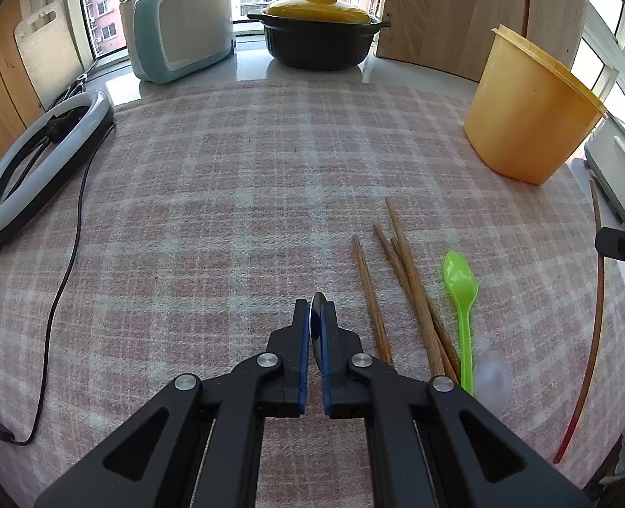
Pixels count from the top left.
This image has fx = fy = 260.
pixel column 217, row 340 camera depth (centimetres) = 13.0
more distant: pixel column 393, row 245 or pixel column 158, row 317 = pixel column 393, row 245
range to pixel column 331, row 371 (centimetres) = 7.7
pixel column 202, row 402 camera range (centimetres) = 6.4
pixel column 174, row 255 camera range (centimetres) = 15.0
